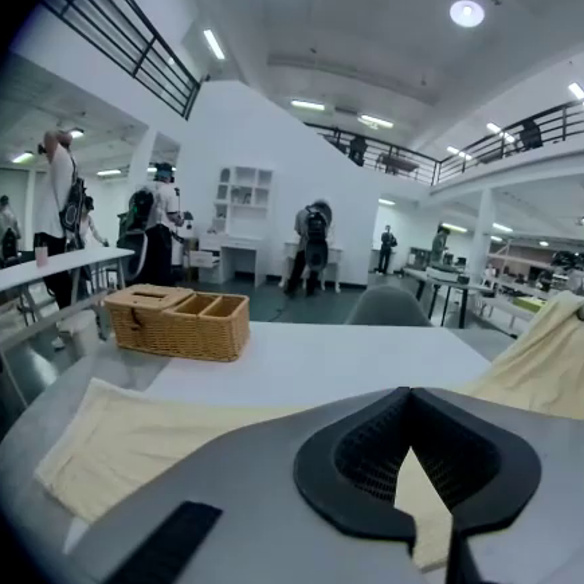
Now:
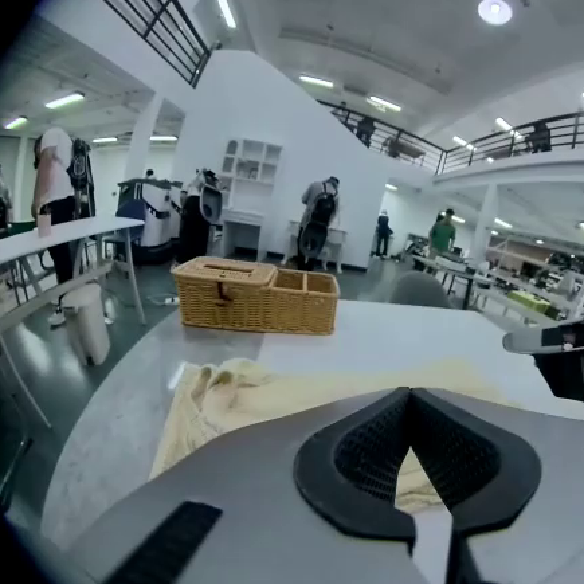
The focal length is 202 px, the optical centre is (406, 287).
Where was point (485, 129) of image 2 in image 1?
[476, 135]
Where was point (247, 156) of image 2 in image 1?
[240, 182]
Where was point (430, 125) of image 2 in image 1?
[422, 138]
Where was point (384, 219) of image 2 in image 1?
[387, 235]
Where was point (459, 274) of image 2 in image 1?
[453, 284]
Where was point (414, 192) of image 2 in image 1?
[412, 206]
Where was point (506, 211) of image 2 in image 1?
[505, 215]
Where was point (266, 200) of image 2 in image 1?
[261, 224]
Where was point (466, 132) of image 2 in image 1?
[458, 140]
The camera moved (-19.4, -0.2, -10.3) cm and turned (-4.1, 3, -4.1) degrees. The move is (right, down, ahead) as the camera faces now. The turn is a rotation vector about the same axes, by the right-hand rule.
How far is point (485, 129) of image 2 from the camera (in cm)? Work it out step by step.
Match in image 1: (476, 135)
Lens distortion: too large to triangulate
Estimated depth: about 589.2 cm
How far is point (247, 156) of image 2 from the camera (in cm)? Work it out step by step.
Match in image 1: (240, 182)
Lens distortion: too large to triangulate
Estimated depth: about 239.8 cm
